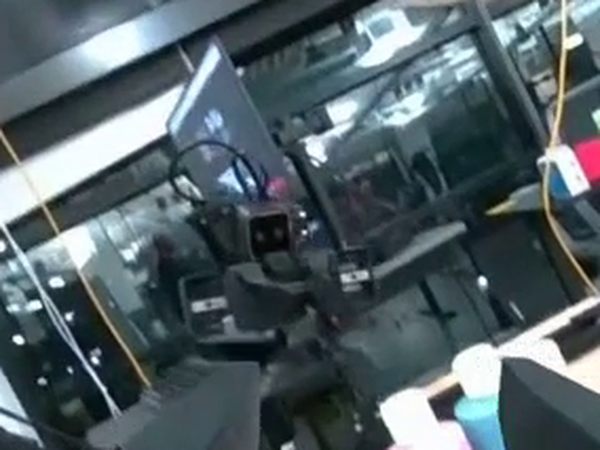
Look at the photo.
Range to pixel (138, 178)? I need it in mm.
Pixel (138, 178) sits about 3863 millimeters away.
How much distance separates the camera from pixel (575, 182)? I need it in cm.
Around 239.6 centimeters.
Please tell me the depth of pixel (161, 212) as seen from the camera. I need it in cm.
The camera is 385.0 centimeters from pixel (161, 212).
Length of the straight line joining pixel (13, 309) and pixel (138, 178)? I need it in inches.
~39.5 inches
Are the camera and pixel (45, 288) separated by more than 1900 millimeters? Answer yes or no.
yes
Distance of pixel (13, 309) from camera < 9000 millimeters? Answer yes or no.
yes
